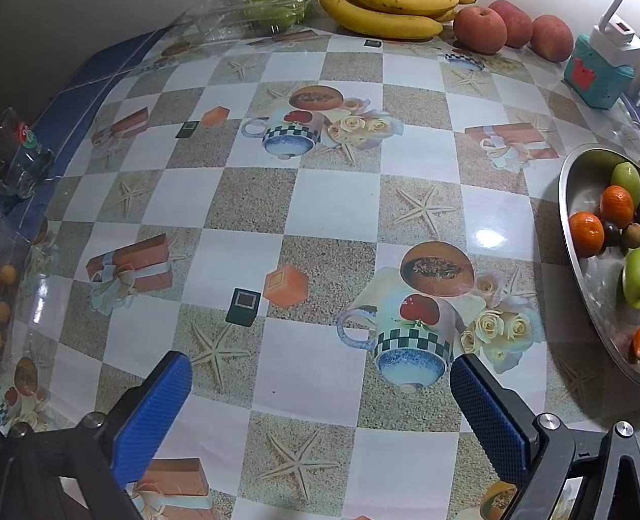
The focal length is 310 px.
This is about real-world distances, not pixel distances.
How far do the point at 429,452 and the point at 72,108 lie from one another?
653 millimetres

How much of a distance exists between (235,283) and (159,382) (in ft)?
0.43

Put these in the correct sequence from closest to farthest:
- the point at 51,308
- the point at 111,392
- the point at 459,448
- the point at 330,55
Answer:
the point at 459,448 → the point at 111,392 → the point at 51,308 → the point at 330,55

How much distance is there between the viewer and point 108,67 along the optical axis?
40.0 centimetres

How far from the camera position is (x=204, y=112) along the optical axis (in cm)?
29.0

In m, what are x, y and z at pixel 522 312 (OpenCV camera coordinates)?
(0.143, 0.037, 0.186)

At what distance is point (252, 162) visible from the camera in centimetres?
25.6

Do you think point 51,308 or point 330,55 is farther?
point 330,55

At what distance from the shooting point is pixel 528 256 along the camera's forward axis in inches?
7.94

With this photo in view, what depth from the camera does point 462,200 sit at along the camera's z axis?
225 mm

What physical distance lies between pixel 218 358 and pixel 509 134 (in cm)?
32.1

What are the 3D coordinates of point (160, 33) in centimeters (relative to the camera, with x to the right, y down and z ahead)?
(-30.3, -43.4, 42.2)

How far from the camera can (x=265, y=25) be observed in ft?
1.11

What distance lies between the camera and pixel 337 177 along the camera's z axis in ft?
0.79

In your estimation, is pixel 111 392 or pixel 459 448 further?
pixel 111 392

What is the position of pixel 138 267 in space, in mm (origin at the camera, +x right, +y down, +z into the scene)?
(-148, 6, 226)

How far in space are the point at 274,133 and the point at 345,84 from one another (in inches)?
3.81

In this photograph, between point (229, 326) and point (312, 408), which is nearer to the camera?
point (312, 408)

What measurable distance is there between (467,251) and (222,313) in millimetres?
178

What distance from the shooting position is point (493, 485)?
0.14 m

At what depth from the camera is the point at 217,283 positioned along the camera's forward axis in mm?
214

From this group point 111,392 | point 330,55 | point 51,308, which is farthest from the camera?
point 330,55

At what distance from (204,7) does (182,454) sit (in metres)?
0.57
